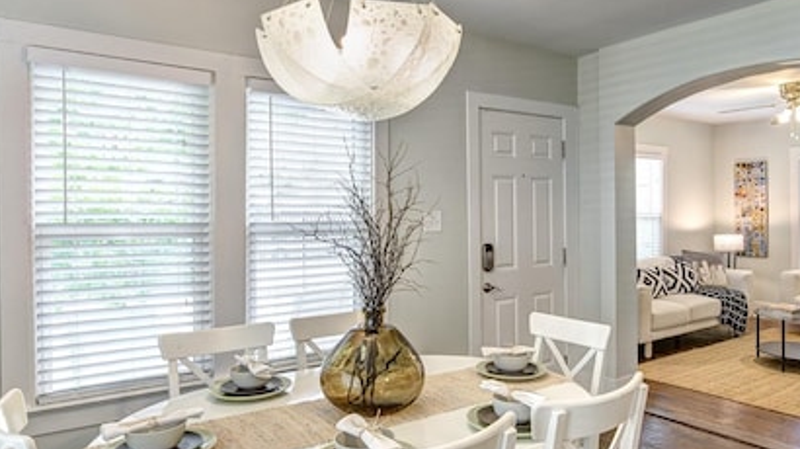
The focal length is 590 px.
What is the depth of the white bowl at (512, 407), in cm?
180.3
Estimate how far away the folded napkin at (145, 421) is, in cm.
161.3
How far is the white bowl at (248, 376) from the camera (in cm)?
215.8
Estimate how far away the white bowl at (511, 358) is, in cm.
234.8
